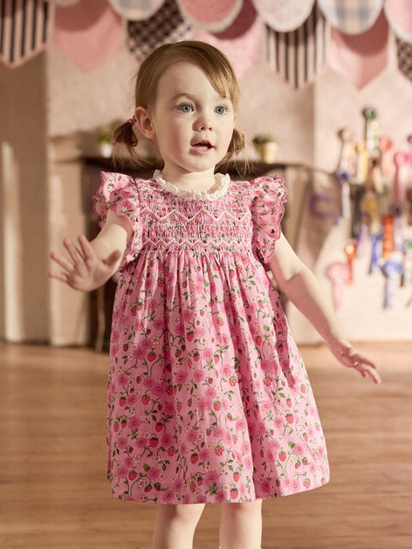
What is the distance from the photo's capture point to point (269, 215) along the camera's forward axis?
1.45 meters

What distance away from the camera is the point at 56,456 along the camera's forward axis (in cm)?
270

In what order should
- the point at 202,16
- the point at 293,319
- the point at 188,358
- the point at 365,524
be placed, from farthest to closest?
1. the point at 293,319
2. the point at 202,16
3. the point at 365,524
4. the point at 188,358

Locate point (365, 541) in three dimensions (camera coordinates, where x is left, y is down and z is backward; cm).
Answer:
(-36, 61, -187)

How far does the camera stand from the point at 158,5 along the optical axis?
2785 millimetres

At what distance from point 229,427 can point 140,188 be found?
42 cm

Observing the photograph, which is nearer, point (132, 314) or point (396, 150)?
point (132, 314)

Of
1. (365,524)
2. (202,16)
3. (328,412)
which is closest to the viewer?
(365,524)

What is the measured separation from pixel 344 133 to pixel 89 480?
4.72m

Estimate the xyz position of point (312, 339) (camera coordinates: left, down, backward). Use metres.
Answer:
(-0.84, 0.52, -6.52)

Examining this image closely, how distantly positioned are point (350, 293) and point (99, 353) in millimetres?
2086

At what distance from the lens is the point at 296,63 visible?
303cm

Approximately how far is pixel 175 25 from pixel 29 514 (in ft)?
6.08

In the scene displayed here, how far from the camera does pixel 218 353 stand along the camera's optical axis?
1322 millimetres

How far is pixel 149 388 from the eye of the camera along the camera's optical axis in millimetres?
1326

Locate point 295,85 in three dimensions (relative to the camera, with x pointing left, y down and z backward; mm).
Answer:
(-324, -686, -3006)

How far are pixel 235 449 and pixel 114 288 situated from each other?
4.68 m

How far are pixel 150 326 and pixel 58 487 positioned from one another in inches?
46.1

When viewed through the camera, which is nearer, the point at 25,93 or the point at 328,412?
the point at 328,412

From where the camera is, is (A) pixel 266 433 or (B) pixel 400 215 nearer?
(A) pixel 266 433

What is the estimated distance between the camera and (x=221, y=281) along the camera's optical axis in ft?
4.47

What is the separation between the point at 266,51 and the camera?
3.08 metres

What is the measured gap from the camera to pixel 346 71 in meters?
3.07
